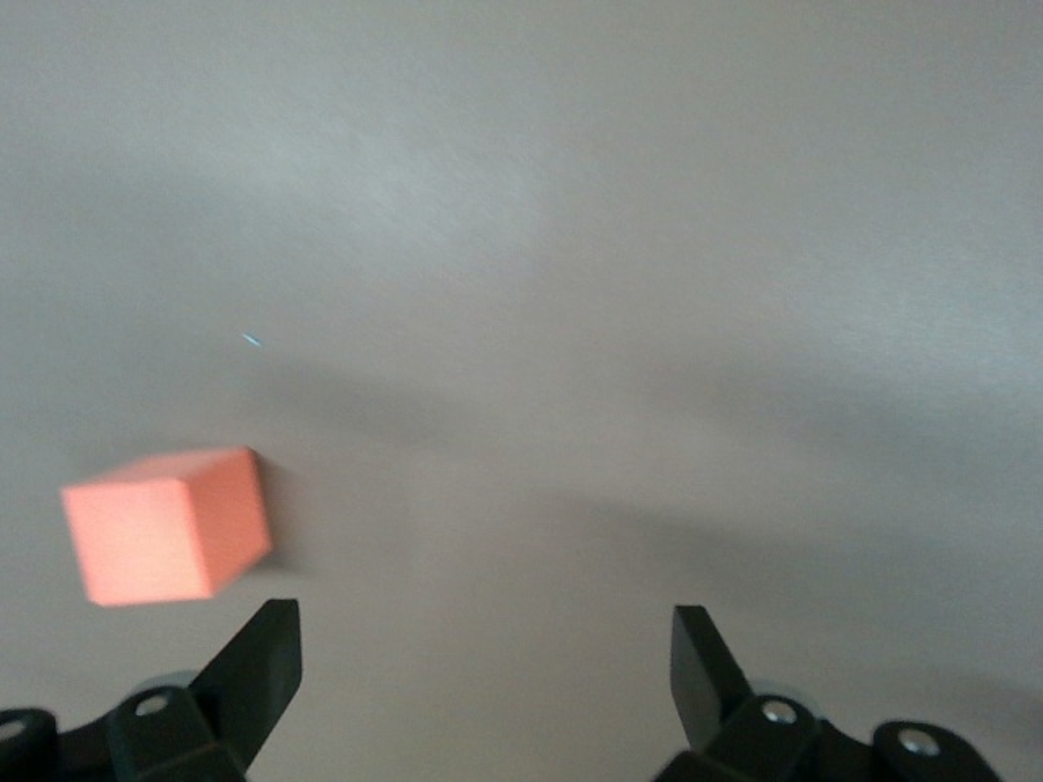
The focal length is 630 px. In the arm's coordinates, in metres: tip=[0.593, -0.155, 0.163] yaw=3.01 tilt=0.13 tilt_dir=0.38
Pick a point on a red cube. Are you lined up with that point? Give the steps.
Red cube: at (165, 523)
Spot straight below the gripper: (541, 474)
Error right in the picture ≈ -0.158 m
Error up in the picture ≈ -0.006 m
Picture right, in the arm's axes = (cos(yaw), sin(yaw)) = (cos(3.01), sin(3.01)) = (-0.991, 0.131)
Picture up, in the arm's axes = (-sin(yaw), cos(yaw)) = (-0.131, -0.991)
Move = error right × picture right + error up × picture up = -0.158 × (-0.991, 0.131) + (-0.006) × (-0.131, -0.991) = (0.157, -0.015) m
Goal = tip + move = (0.593, -0.155) + (0.157, -0.015) = (0.750, -0.170) m
Distance to move = √(0.157² + (-0.015)²) = 0.158 m
Lined up (within 0.02 m)? 0.158 ≥ 0.02, so no
